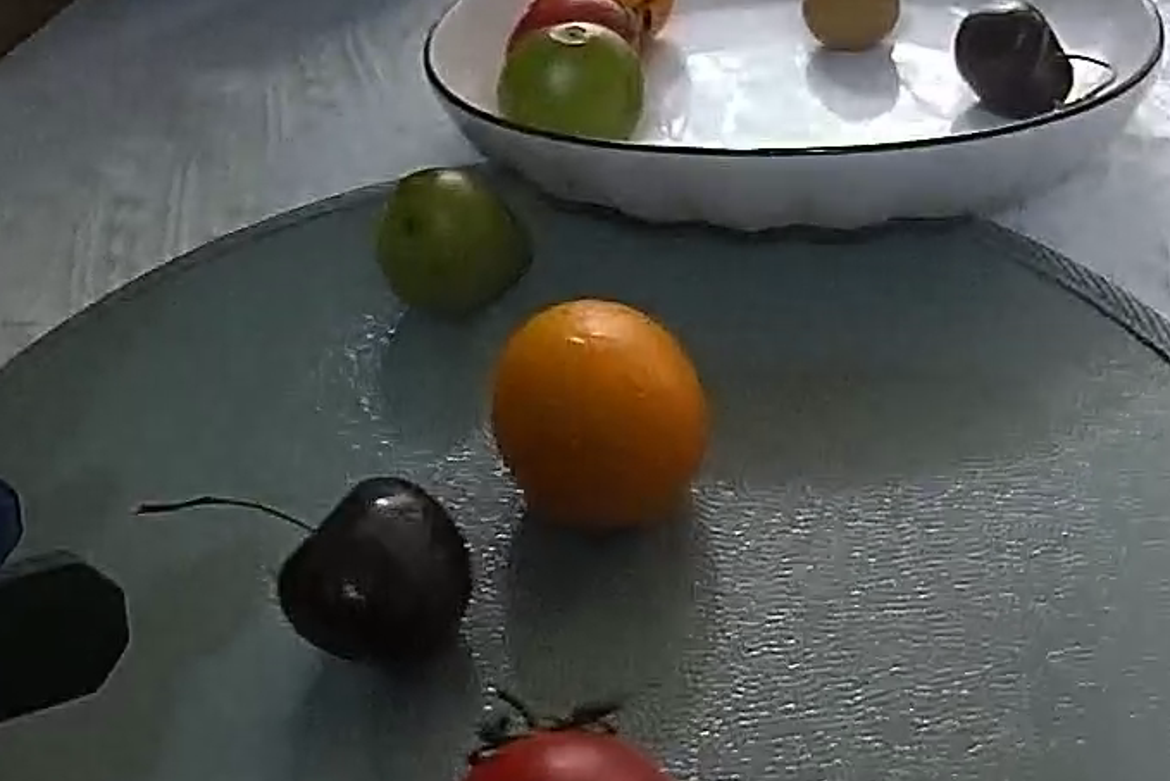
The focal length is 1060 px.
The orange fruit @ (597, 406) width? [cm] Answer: 3.2 centimetres
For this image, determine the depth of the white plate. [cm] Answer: 16.5 centimetres
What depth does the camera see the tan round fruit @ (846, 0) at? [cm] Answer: 23.5 centimetres
